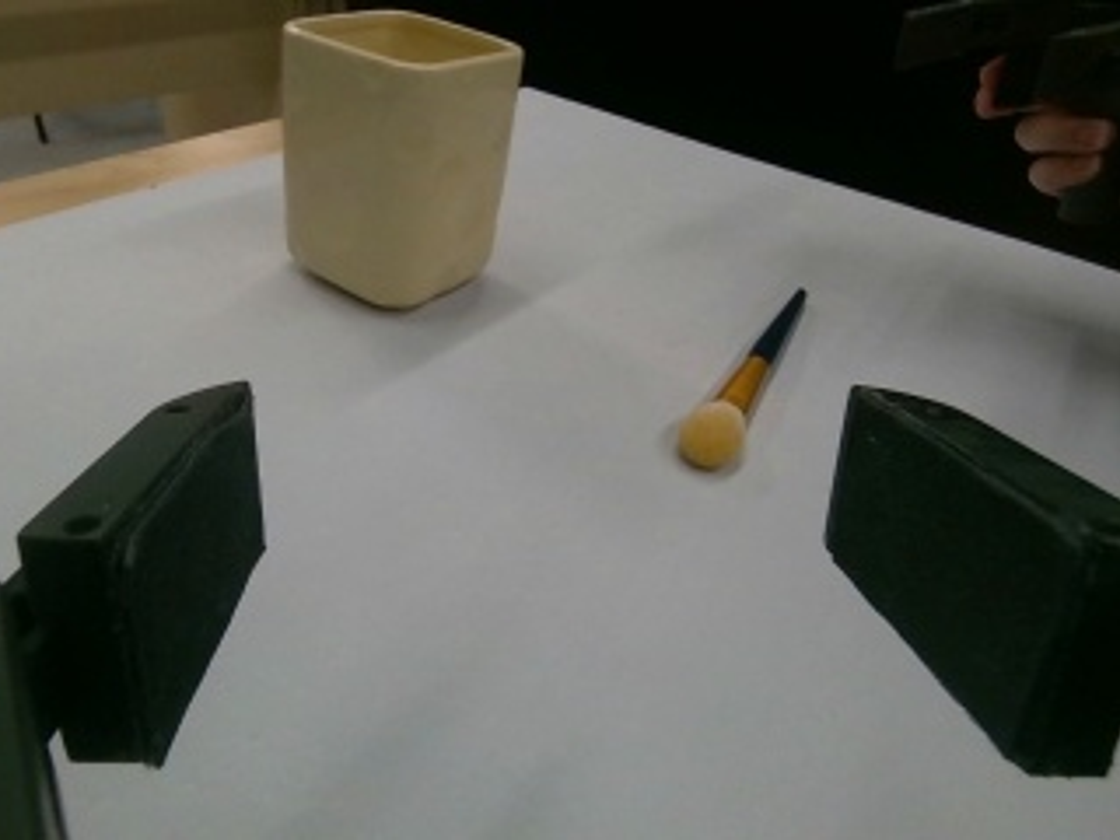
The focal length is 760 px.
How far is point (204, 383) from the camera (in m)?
0.298
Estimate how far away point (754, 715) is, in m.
0.210
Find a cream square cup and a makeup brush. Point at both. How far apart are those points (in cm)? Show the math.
Cream square cup: at (400, 155), depth ~ 30.4 cm
Makeup brush: at (743, 379), depth ~ 32.4 cm
Difference in the image plane ~ 17.0 cm
Depth difference = 32.4 - 30.4 = 2.0 cm
Total distance = sqrt(difference in the image plane**2 + depth difference**2) = sqrt(17.0**2 + 2.0**2) = 17.1 cm
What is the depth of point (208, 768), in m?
0.181
